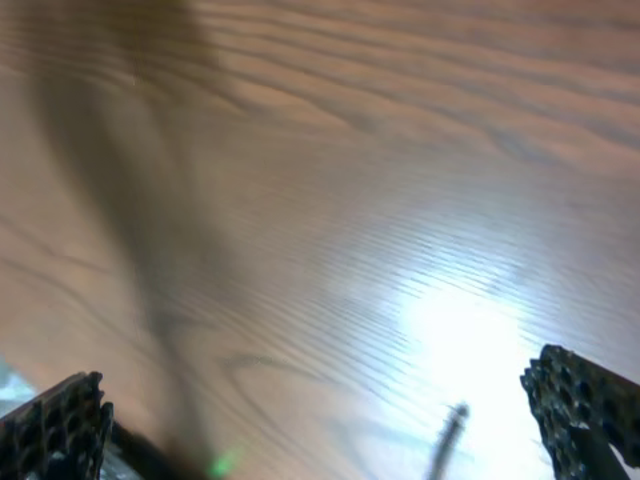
<question>Which one is more in the foreground, the spot at pixel column 135, row 320 or the spot at pixel column 595, row 82?</question>
<answer>the spot at pixel column 595, row 82</answer>
<question>From the camera's point of view, is the spot at pixel column 356, row 152 more than 10 centimetres away? Answer yes or no.</question>
<answer>yes</answer>
<question>The spot at pixel column 252, row 402 is how far from the camera? (Unit: centimeters)</question>
<answer>36.5 centimetres</answer>
<question>Roughly how far is the spot at pixel column 278, row 188 from the spot at pixel column 232, row 314 in the actual scene? (Unit: centimeters)</question>
<answer>11.8 centimetres</answer>
<question>Quick one: depth of the spot at pixel column 232, row 314? (Unit: centimeters)</question>
<answer>35.2 centimetres</answer>
<question>Report the point-to-point distance between the spot at pixel column 356, row 152 and the spot at pixel column 135, row 320. (Unit: centimeters)</question>
<answer>30.2 centimetres</answer>
<question>Depth of the spot at pixel column 566, row 212 from the viewer? (Unit: centimeters)</question>
<answer>21.2 centimetres</answer>
